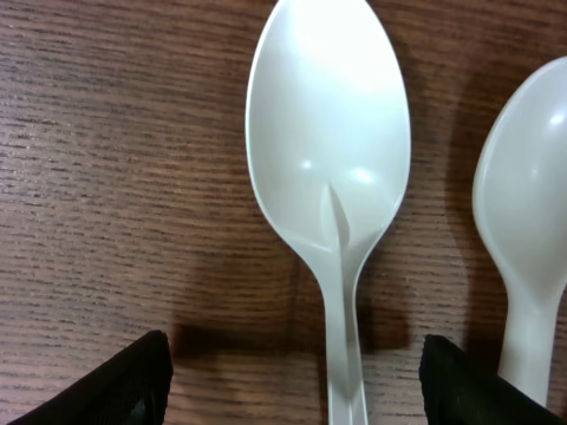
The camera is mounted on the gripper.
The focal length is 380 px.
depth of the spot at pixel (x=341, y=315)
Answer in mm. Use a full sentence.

The distance between the lens and the spot at pixel (x=341, y=315) is 96 millimeters.

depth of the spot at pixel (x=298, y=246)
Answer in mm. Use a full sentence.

The distance between the lens and the spot at pixel (x=298, y=246) is 91 millimeters.

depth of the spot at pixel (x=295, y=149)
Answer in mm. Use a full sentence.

The distance between the lens and the spot at pixel (x=295, y=149) is 87 millimeters.

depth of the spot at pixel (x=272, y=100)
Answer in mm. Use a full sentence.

The distance between the lens and the spot at pixel (x=272, y=100) is 84 millimeters.

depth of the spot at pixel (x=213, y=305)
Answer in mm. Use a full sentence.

The distance between the lens and the spot at pixel (x=213, y=305) is 102 millimeters.

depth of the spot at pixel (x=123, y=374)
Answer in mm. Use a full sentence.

The distance between the lens and the spot at pixel (x=123, y=374) is 72 millimeters.

